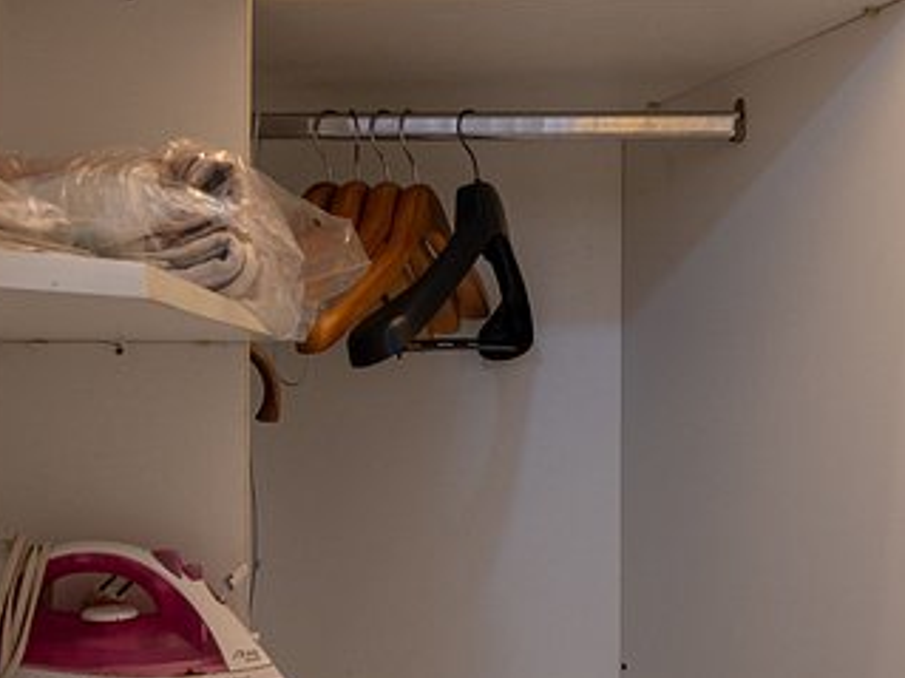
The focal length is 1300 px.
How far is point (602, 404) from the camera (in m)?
1.74
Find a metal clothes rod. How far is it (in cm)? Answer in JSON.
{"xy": [506, 129], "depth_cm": 141.9}
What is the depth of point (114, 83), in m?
1.19
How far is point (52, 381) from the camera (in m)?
1.20
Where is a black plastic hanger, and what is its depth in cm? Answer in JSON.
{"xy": [441, 287], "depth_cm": 140.3}
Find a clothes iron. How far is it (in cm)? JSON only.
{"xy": [100, 628], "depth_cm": 111.6}
